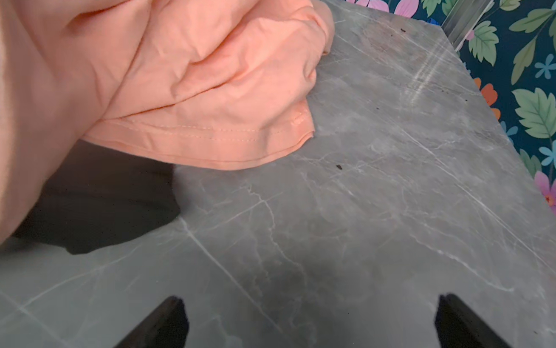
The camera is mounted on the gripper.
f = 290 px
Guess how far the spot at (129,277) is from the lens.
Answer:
164 mm.
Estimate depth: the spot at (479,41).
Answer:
410 mm.
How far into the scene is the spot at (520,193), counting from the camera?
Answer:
253 mm.
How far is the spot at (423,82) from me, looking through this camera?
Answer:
317 mm.
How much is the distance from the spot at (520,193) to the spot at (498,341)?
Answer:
252 mm.
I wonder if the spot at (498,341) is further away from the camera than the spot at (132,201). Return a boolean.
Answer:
False
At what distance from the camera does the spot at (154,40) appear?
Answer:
192 mm.
